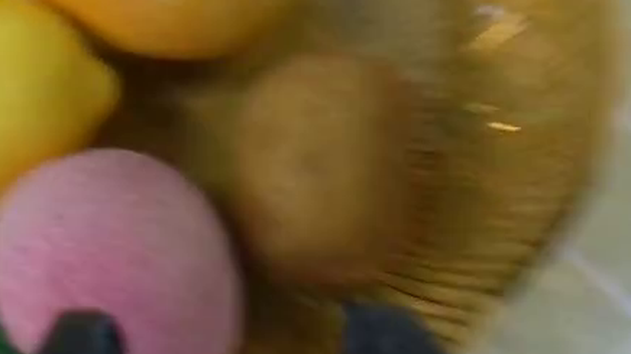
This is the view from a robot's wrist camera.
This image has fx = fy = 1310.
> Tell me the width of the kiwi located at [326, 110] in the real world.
approx. 4.1 centimeters
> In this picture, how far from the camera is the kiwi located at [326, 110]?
approx. 31.4 centimeters
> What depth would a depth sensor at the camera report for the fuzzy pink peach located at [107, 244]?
approx. 27.2 centimeters
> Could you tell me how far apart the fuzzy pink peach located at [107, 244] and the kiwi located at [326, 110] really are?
approx. 7.0 centimeters
